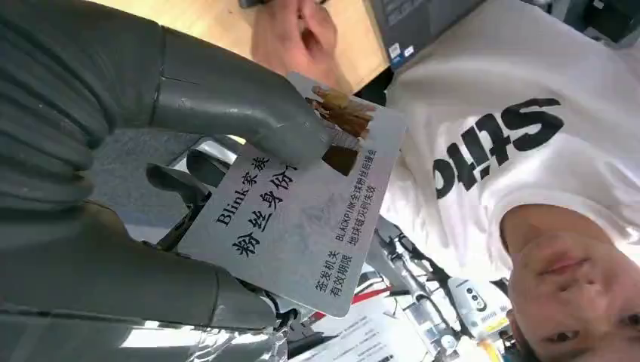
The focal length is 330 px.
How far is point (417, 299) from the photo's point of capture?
1.869 metres

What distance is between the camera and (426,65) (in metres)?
0.570

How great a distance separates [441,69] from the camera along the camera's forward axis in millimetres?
553

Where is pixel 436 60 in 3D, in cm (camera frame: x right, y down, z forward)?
(19.9, -21.0, 55.7)

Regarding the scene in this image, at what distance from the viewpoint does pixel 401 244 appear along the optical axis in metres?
1.957

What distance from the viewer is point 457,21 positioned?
1.817ft

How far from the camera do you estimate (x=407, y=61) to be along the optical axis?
574mm

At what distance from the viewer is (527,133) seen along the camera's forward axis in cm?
46.9

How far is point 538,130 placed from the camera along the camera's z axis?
1.510ft

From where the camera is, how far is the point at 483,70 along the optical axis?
1.682ft
